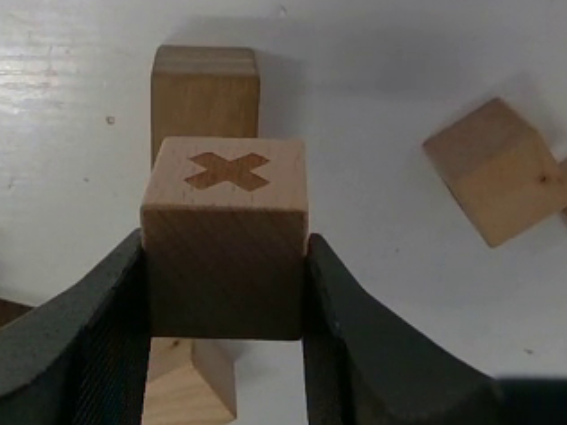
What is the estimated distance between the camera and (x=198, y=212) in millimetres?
126

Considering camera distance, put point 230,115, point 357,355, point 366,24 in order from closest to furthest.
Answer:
point 357,355, point 230,115, point 366,24

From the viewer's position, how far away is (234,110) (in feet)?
0.632

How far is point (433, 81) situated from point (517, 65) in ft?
0.091

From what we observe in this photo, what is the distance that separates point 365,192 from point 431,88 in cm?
4.2

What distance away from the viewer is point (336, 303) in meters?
0.103

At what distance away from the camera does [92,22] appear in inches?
8.09

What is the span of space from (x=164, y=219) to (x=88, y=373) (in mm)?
40

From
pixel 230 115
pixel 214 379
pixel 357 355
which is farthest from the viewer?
pixel 214 379

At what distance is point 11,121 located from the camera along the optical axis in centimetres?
21.7

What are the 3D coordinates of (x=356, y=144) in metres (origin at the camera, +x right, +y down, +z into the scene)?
(0.024, -0.023, 0.233)

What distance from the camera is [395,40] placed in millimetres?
217

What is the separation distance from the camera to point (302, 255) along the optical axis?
0.130 meters

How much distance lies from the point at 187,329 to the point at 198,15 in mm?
108

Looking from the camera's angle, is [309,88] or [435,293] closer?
[309,88]

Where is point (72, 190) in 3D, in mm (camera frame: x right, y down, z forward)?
(-70, -7, 231)

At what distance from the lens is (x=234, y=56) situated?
0.205 metres

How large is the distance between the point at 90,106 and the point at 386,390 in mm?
172

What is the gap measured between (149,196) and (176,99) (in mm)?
67

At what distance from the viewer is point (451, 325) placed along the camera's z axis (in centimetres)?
27.3

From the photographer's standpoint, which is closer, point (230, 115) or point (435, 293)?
point (230, 115)

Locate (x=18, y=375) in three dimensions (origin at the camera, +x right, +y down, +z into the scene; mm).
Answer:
(-28, 17, 74)

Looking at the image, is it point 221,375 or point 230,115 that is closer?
point 230,115
